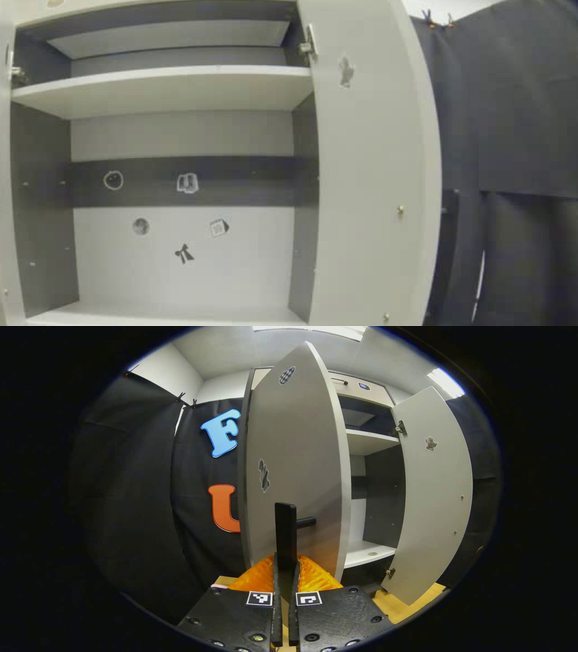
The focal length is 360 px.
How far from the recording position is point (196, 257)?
0.747 meters

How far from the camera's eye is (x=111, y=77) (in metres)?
0.459

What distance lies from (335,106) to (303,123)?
24.9 centimetres

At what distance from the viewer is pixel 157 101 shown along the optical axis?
61.8 centimetres

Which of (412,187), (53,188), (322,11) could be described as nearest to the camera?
(412,187)

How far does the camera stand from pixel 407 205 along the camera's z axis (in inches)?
9.85

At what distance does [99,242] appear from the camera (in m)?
0.704

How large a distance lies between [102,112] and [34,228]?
30.8 cm

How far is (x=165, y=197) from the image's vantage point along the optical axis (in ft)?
2.451

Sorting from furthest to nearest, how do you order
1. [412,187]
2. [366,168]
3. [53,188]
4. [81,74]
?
[81,74]
[53,188]
[366,168]
[412,187]

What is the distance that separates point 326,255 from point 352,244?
101 mm

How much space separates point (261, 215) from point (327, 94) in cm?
41.4

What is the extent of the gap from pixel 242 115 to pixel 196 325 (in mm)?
504

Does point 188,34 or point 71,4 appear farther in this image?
point 188,34

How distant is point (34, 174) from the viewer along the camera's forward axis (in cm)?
51.7

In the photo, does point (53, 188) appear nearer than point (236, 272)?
Yes

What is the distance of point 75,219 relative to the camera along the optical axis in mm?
697

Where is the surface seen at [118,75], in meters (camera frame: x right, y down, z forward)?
(-0.228, -0.156, 0.463)

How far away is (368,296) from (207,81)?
0.402 meters

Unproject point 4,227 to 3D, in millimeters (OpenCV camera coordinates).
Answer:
(-407, 86, 384)

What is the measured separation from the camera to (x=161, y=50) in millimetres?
770

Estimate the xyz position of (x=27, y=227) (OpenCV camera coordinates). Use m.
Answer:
(-0.438, 0.106, 0.471)
